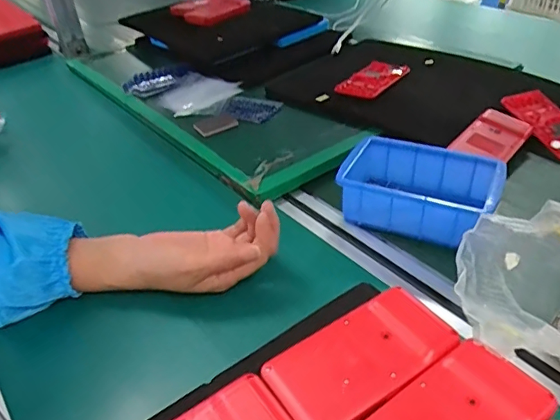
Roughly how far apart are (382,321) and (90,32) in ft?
6.390

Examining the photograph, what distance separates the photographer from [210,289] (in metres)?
0.439

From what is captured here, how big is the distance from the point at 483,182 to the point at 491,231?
0.171 meters

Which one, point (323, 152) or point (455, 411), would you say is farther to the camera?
point (323, 152)

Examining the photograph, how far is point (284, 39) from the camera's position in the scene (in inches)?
33.47

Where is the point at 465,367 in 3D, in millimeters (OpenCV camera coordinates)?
(113, 95, 306)

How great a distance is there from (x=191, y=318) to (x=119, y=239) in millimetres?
99

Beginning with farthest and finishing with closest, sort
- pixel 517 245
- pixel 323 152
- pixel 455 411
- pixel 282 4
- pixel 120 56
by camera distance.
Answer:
pixel 282 4 > pixel 120 56 > pixel 323 152 > pixel 517 245 > pixel 455 411

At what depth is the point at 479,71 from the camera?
767 millimetres

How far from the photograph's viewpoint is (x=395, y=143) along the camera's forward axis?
0.535 meters

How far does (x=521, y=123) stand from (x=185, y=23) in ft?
2.098

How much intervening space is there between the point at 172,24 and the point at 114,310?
26.95 inches

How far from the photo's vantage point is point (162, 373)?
0.476 m

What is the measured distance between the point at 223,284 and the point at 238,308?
0.035m

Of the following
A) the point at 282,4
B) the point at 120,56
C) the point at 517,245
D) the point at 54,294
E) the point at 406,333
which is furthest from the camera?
the point at 282,4

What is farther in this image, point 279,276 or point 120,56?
point 120,56

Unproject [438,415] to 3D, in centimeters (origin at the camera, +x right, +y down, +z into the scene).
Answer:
(9.0, 11.6, 28.5)

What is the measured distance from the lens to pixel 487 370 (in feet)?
0.986

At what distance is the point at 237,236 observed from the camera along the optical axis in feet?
1.538

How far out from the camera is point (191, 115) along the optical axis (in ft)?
2.301

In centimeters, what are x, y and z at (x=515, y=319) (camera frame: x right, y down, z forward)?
(16.2, 7.5, 34.6)

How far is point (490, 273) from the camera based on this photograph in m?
0.371

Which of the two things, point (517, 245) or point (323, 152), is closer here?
point (517, 245)
